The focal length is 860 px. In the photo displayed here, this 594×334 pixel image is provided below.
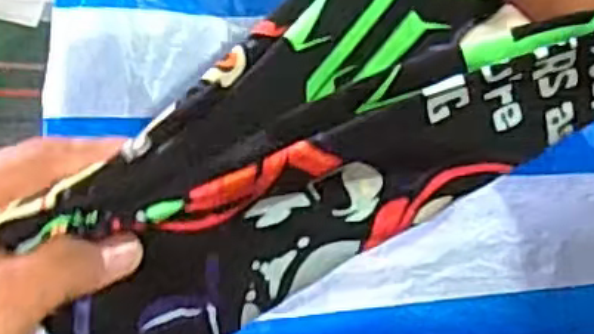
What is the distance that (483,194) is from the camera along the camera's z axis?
467 millimetres

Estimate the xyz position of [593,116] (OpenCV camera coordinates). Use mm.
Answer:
(133, -23, 379)

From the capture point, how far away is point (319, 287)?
465 mm

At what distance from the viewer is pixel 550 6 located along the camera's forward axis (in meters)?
0.414

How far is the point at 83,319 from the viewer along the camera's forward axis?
371 mm

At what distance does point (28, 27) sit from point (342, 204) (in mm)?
258

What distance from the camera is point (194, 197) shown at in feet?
1.124

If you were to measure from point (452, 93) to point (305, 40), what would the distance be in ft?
0.227

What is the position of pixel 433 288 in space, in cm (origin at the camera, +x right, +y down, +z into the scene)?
(7.4, 6.6, 46.4)

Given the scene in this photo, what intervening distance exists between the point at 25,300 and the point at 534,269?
0.864 ft

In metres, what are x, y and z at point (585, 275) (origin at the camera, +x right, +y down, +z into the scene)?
(0.157, 0.059, 0.462)

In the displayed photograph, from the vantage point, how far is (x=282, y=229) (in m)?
0.370

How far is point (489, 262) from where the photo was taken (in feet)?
1.522

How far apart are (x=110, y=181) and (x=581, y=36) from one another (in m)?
0.196

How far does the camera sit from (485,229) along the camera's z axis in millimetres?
465

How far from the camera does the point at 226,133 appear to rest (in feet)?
1.124

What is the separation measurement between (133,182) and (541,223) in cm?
23.4

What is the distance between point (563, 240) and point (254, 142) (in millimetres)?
210
